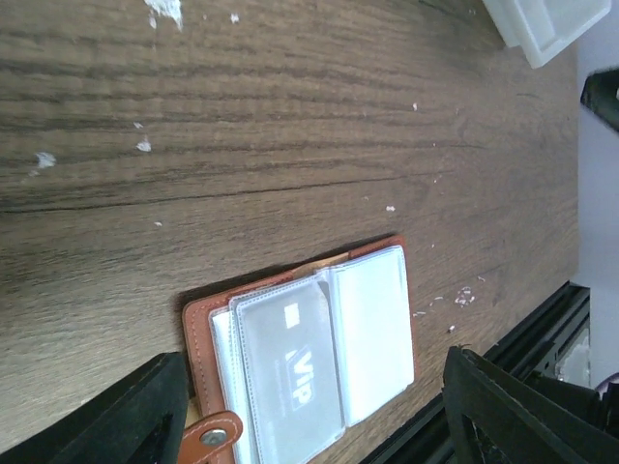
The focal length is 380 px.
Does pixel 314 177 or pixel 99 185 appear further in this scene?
pixel 314 177

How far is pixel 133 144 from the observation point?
143 millimetres

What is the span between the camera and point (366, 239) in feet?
0.775

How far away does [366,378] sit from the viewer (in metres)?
0.221

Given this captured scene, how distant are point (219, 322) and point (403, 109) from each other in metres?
0.188

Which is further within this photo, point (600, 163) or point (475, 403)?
point (600, 163)

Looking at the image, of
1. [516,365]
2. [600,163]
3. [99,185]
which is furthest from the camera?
[600,163]

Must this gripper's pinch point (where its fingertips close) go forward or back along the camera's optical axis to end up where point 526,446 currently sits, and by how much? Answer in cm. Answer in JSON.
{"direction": "back", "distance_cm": 3.6}

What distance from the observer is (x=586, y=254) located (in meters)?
0.619

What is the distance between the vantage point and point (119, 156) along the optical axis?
139mm

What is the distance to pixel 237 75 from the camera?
0.562ft

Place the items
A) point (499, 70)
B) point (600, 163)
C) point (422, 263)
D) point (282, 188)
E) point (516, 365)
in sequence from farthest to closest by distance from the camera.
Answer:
point (600, 163) → point (516, 365) → point (499, 70) → point (422, 263) → point (282, 188)

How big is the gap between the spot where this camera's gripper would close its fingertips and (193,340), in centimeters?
7.8

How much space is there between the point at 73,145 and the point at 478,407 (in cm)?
14.3

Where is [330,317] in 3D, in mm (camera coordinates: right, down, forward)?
(9, 43, 201)

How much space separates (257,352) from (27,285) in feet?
0.298

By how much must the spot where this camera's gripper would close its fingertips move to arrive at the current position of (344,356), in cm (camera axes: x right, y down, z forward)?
(1.7, 3.2, 11.3)

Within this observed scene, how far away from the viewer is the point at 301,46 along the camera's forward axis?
7.73 inches

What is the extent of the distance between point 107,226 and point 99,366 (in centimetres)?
5.1

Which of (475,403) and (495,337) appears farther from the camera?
(495,337)

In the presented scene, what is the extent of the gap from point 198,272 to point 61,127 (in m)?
0.073

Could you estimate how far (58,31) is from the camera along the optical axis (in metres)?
0.125

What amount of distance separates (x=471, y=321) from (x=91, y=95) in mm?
329

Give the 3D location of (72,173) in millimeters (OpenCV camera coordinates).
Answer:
(-83, -21, 129)

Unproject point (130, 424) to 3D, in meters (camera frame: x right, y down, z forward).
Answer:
(-0.033, 0.034, 0.067)

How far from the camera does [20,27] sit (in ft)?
0.390

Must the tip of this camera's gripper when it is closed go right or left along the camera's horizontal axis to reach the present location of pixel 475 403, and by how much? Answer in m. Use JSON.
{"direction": "right", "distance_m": 0.032}
